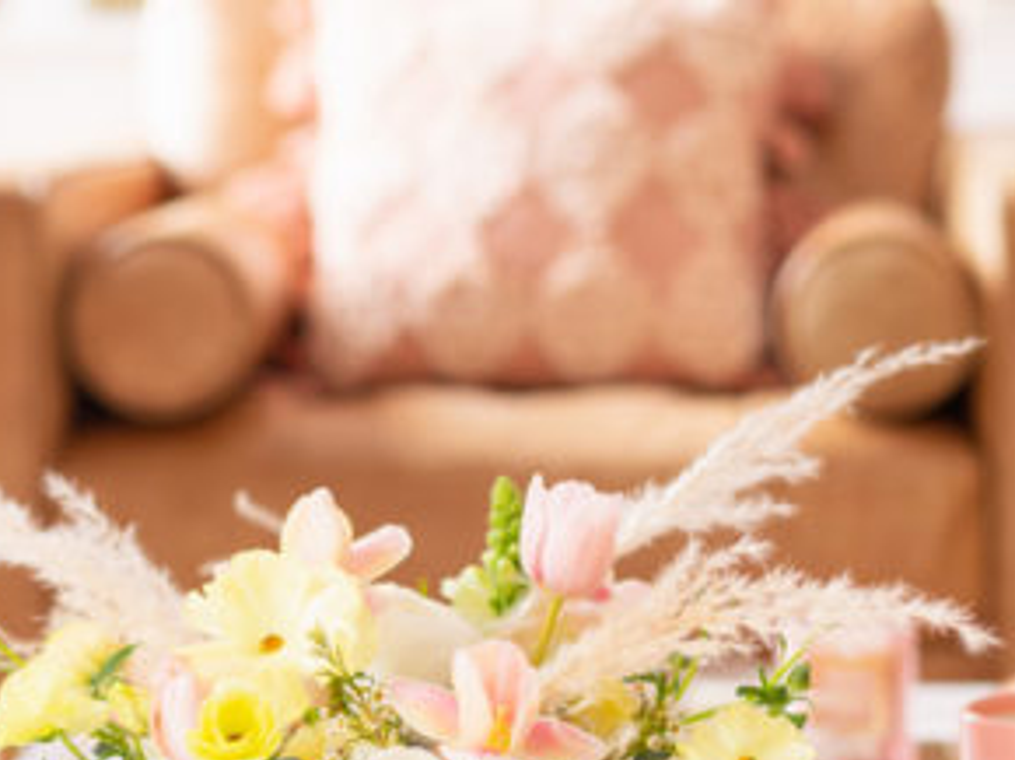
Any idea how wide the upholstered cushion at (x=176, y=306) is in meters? around 0.18 m
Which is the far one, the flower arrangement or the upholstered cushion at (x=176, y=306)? the upholstered cushion
